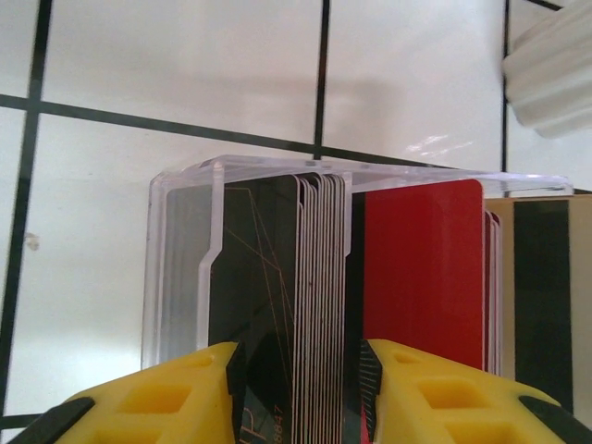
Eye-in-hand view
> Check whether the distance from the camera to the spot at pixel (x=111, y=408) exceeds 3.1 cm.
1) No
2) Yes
2
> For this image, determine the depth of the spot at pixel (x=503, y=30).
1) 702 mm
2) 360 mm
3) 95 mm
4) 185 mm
4
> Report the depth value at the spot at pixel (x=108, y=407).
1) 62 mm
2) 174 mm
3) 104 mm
1
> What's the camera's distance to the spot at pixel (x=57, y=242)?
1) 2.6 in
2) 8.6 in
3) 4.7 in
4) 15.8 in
3
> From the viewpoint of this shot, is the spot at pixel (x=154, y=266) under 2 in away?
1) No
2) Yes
1
